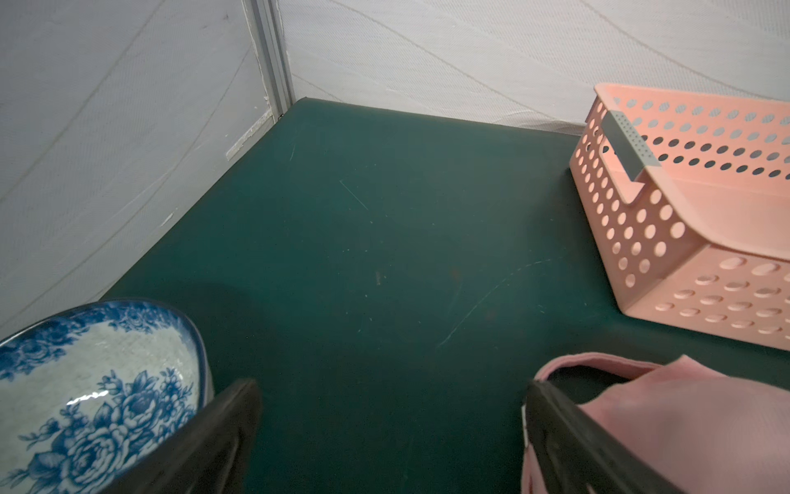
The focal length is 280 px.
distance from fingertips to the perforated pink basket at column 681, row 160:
391 millimeters
